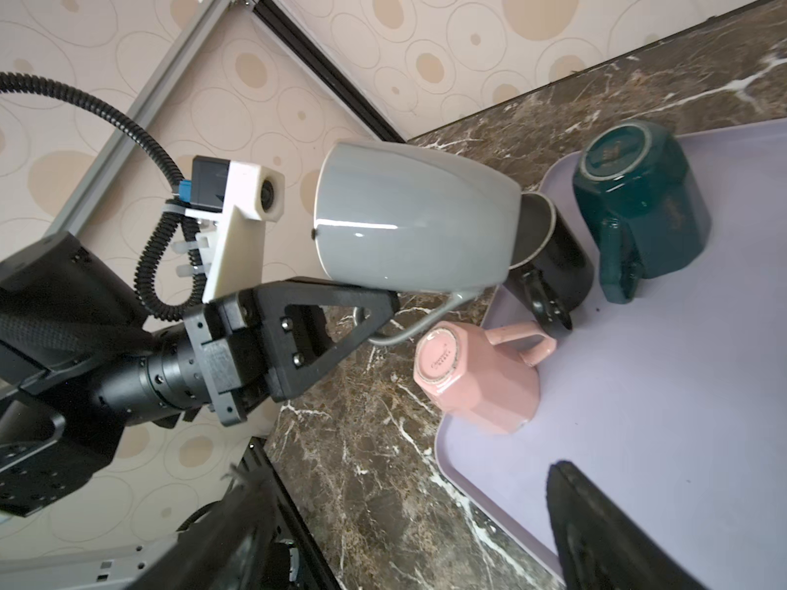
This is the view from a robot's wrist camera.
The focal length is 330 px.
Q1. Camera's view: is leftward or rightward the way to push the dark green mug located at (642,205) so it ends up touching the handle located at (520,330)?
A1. Leftward.

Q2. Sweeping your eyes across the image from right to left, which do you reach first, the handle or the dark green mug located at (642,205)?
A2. The dark green mug.

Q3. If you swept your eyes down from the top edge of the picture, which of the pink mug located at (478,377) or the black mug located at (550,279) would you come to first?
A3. The black mug.

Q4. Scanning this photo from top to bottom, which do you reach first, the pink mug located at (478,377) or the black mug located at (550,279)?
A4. The black mug.

